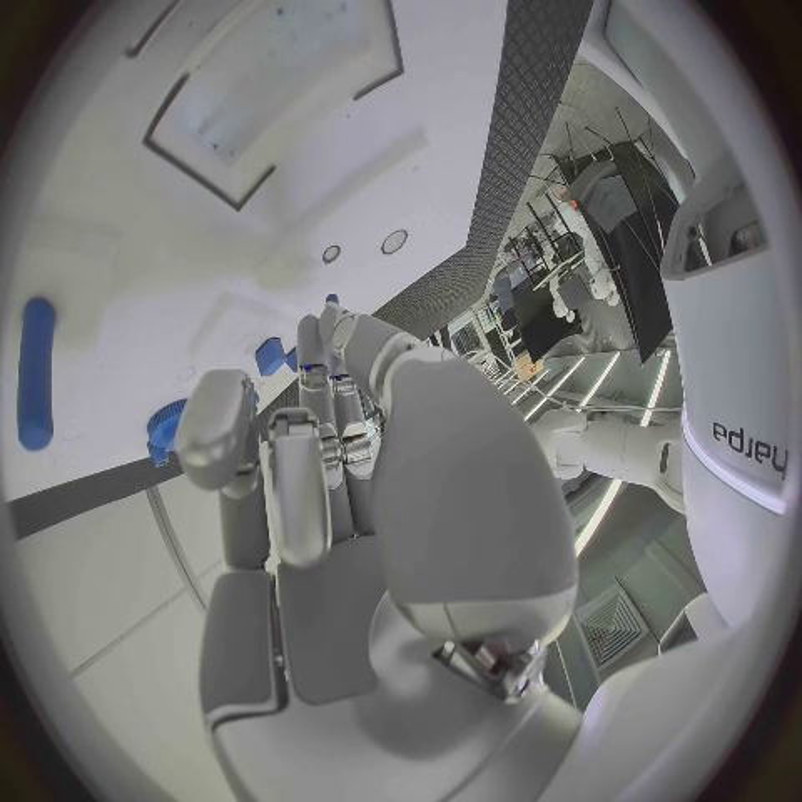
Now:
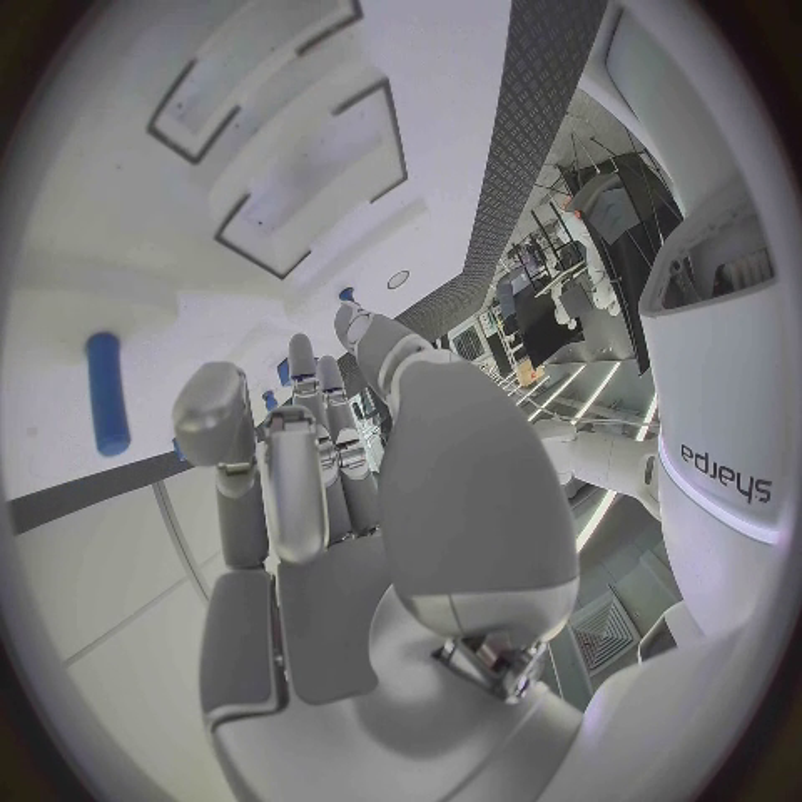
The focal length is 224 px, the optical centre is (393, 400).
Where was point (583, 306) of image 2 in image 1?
[582, 297]
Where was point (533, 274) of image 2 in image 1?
[531, 268]
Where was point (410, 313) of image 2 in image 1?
[408, 294]
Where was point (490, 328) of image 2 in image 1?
[488, 324]
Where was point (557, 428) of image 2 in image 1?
[567, 418]
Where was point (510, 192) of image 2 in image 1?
[517, 147]
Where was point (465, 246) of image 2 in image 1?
[469, 210]
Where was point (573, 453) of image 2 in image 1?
[585, 444]
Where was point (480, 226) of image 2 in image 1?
[485, 187]
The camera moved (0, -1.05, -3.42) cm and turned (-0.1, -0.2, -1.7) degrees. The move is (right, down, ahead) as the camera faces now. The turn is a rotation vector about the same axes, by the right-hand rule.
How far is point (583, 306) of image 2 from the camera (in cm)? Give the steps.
Match in image 1: (582, 297)
Lens distortion: too large to triangulate
Estimated depth ≈ 179.8 cm
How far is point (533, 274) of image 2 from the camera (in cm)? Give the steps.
Match in image 1: (531, 268)
Lens distortion: too large to triangulate
Estimated depth ≈ 206.8 cm
